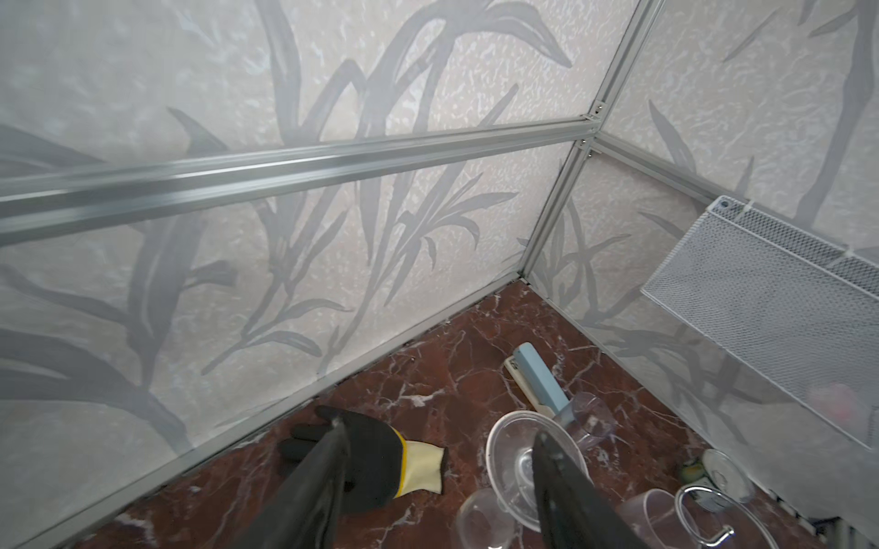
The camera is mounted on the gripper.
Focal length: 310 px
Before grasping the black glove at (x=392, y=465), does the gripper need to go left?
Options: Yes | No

Yes

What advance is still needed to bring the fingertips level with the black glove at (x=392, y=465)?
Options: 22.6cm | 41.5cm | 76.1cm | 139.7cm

22.6cm

